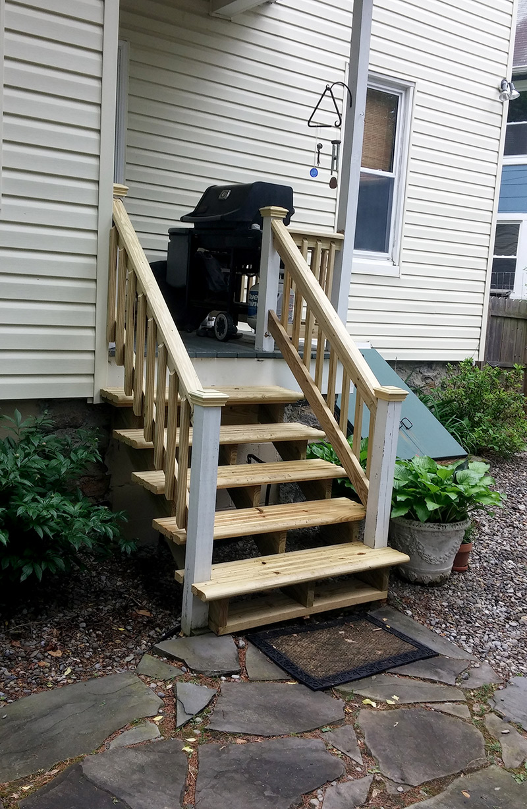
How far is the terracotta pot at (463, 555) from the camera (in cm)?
424.6
